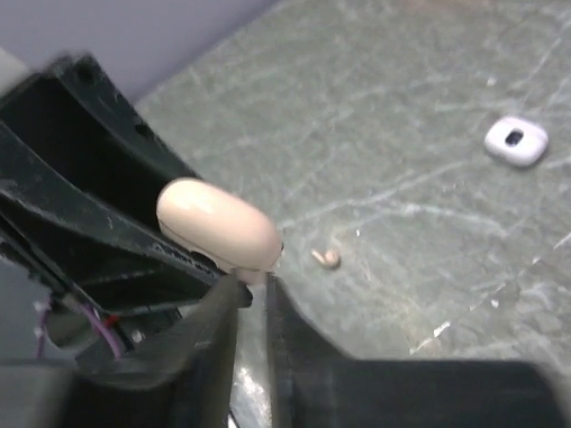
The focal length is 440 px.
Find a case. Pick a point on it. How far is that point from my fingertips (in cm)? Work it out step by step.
Where the fingertips would meet: pixel (250, 286), depth ≈ 14.9 cm
Case: pixel (217, 225), depth ≈ 16.9 cm
Forward = object depth - fingertip depth = 16.9 - 14.9 = 2.0 cm
Right of the fingertips ≈ -1.3 cm
Down from the fingertips ≈ -2.1 cm
Total distance = √(forward² + right² + down²) = √(2.0² + (-1.3)² + (-2.1)²) = 3.2 cm
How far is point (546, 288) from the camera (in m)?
0.39
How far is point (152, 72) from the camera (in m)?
0.67
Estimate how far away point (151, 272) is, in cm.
19.2
